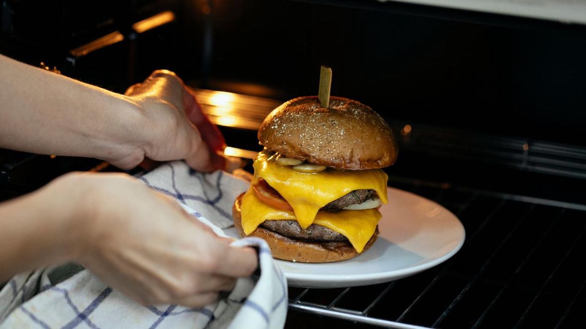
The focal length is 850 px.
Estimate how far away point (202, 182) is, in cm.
73.3
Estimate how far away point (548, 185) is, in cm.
78.3
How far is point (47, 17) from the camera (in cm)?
66.9
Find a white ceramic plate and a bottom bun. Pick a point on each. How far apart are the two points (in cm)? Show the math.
White ceramic plate: at (394, 247), depth ≈ 68.9 cm
Bottom bun: at (298, 244), depth ≈ 65.1 cm
Offset across the image ≈ 7.9 cm
Depth offset = 68.9 - 65.1 = 3.8 cm
Total distance = √(offset across the image² + depth offset²) = √(7.9² + 3.8²) = 8.8 cm
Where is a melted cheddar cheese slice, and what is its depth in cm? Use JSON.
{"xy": [327, 219], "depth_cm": 66.5}
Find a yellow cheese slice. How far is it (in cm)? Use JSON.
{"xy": [316, 185], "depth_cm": 65.0}
